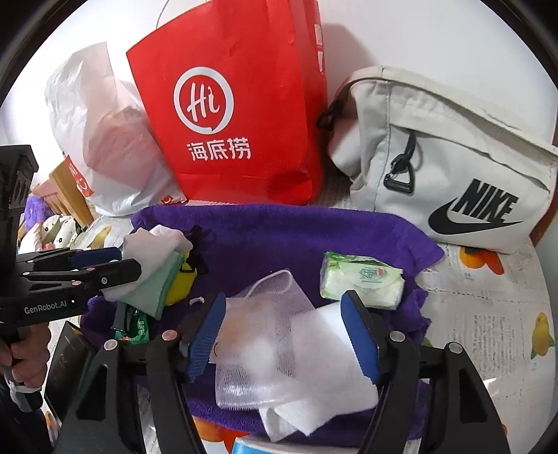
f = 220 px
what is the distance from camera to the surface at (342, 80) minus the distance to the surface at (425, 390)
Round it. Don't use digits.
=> Thirteen centimetres
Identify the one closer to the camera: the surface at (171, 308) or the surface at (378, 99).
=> The surface at (378, 99)
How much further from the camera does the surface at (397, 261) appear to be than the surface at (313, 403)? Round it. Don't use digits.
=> Seven centimetres
